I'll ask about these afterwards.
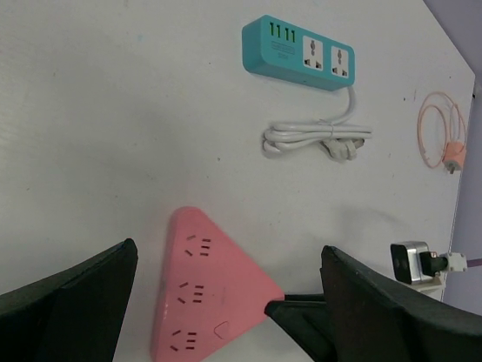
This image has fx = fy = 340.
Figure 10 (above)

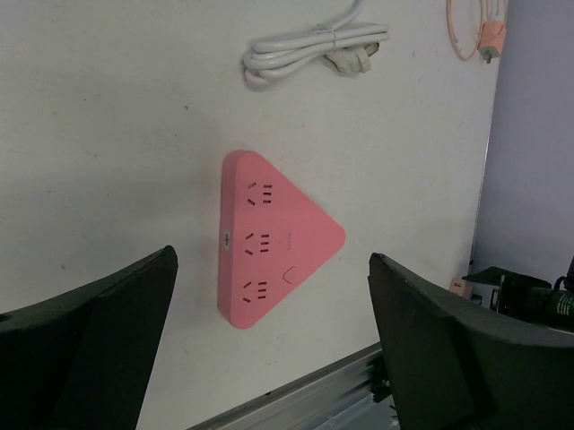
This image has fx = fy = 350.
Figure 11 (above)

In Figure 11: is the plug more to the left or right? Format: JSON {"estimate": "right"}
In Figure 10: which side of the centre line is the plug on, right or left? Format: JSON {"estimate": "right"}
